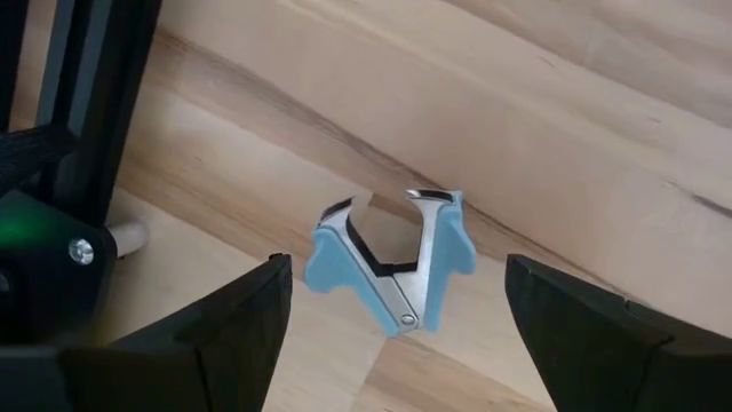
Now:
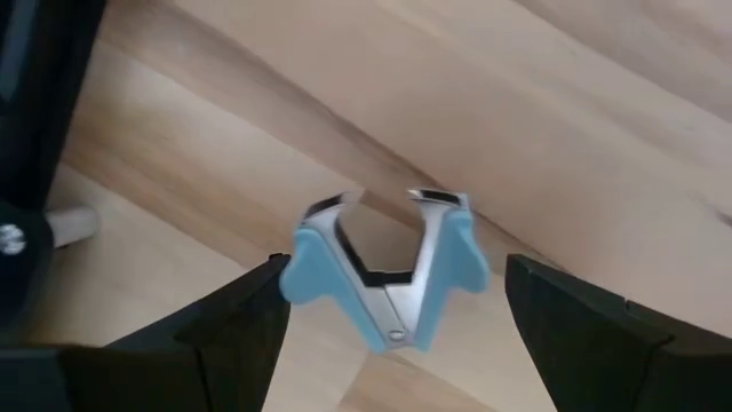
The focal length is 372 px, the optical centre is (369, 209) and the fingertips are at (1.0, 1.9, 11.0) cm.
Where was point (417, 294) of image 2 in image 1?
[422, 282]
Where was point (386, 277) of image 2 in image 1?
[394, 268]
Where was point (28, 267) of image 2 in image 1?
[98, 275]
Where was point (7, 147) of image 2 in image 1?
[77, 175]
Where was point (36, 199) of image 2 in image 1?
[98, 217]
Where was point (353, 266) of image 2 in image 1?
[366, 259]
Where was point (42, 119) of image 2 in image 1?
[101, 150]
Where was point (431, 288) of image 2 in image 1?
[433, 275]
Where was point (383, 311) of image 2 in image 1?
[394, 298]
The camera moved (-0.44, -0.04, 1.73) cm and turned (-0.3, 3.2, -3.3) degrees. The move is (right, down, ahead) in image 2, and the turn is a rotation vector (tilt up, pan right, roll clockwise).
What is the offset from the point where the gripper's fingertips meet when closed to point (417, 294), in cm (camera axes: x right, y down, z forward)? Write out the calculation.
In image 1: (422, 282)
Lens distortion: small
Corrected for the turn = (422, 282) rotated by (0.3, -3.2, 3.3) degrees = (397, 282)
Parallax in x = 397 - 417 = -20 px
Pixels from centre = 397 - 369 = 28 px
Depth = (focal length * move right - pixels from centre * move ahead) / parallax = (372 * (-0.44) - 28 * 1.73) / (-20) = (-163.68 - 48.44) / (-20) = -212.12 / (-20) = 10.6 cm
Right of the camera = (x - centre x) * depth / focal length = (417 - 369) * 10.6 / 372 = 1.4 cm
Down from the camera = (y - centre y) * depth / focal length = (294 - 209) * 10.6 / 372 = 2.4 cm
From the fingertips = (right, down, depth) - fingertips = (1.4, 2.4, 10.6) - (1.0, 1.9, 11.0) = (0.4, 0.5, -0.4) cm
Would closing now pinch that exact spot? yes
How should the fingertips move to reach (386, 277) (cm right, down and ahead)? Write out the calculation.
In image 1: (394, 268)
Lens distortion: small
Corrected for the turn = (394, 268) rotated by (0.3, -3.2, 3.3) degrees = (370, 267)
Parallax in x = 370 - 386 = -16 px
Pixels from centre = 370 - 369 = 1 px
Depth = (focal length * move right - pixels from centre * move ahead) / parallax = (372 * (-0.44) - 1 * 1.73) / (-16) = (-163.68 - 1.73) / (-16) = -165.41 / (-16) = 10.3 cm
Right of the camera = (x - centre x) * depth / focal length = (386 - 369) * 10.3 / 372 = 0.5 cm
Down from the camera = (y - centre y) * depth / focal length = (277 - 209) * 10.3 / 372 = 1.9 cm
From the fingertips = (right, down, depth) - fingertips = (0.5, 1.9, 10.3) - (1.0, 1.9, 11.0) = (-0.5, 0.0, -0.7) cm
Would closing now pinch that exact spot? yes
